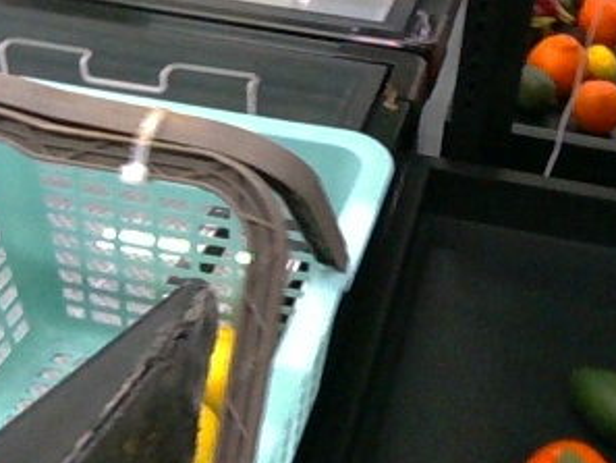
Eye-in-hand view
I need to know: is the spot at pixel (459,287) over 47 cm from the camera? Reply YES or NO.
YES

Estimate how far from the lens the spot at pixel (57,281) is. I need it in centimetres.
61.9 cm

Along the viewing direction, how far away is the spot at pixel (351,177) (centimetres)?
49.0 cm

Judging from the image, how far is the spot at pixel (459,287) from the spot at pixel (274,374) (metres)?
0.595 m

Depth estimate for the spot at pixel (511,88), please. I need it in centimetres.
94.5 cm

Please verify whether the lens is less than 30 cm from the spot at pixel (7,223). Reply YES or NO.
NO

